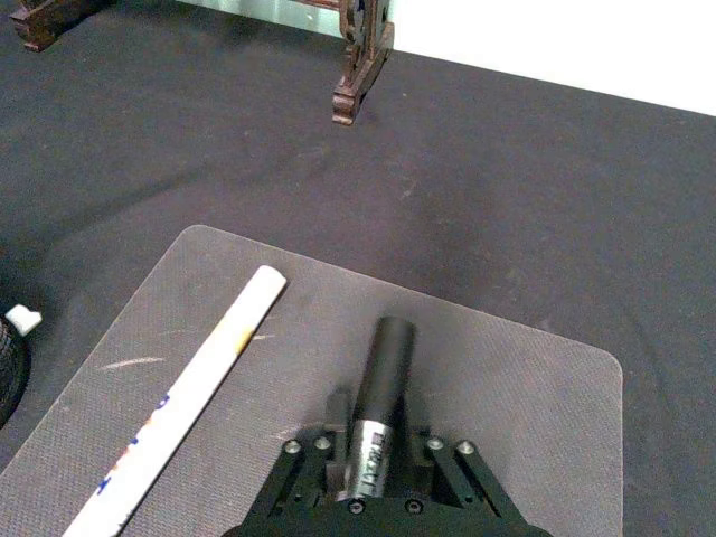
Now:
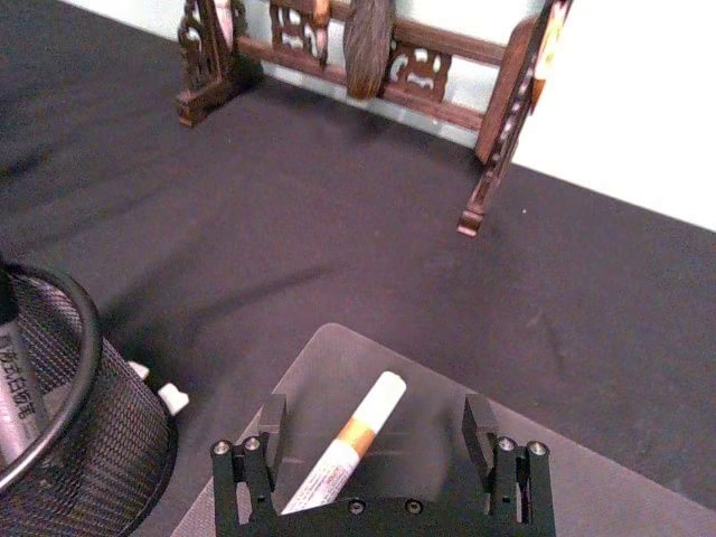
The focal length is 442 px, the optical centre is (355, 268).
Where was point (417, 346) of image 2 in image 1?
[288, 234]
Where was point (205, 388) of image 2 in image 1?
[59, 304]
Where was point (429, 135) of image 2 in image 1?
[306, 33]
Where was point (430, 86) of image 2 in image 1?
out of view
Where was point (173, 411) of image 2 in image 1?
[23, 330]
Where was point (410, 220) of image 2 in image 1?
[282, 117]
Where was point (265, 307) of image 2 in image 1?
[125, 218]
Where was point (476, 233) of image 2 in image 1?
[351, 120]
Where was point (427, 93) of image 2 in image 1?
out of view
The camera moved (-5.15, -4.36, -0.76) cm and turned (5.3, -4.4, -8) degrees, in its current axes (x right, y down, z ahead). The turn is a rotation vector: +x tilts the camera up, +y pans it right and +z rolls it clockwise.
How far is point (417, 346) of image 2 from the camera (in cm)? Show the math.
In image 1: (288, 234)
Lens distortion: small
Without the rotation = (288, 234) rotated by (-5.3, 4.4, 8) degrees = (325, 268)
Shift in x = 325 − 417 = -92 px
Pixels from centre = 325 − 355 = -30 px
Depth = (focal length × move right − pixels from centre × move ahead) ÷ shift = (442 × (-5.15) − (-30) × (-0.76)) ÷ (-92) = (-2276.3 − 22.8) ÷ (-92) = -2299.1 ÷ (-92) = 25.0 cm
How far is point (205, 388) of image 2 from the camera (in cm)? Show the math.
In image 1: (59, 304)
Lens distortion: small
Without the rotation = (59, 304) rotated by (-5.3, 4.4, 8) degrees = (99, 305)
Shift in x = 99 − 205 = -106 px
Pixels from centre = 99 − 355 = -256 px
Depth = (focal length × move right − pixels from centre × move ahead) ÷ shift = (442 × (-5.15) − (-256) × (-0.76)) ÷ (-106) = (-2276.3 − 194.56) ÷ (-106) = -2470.86 ÷ (-106) = 23.3 cm
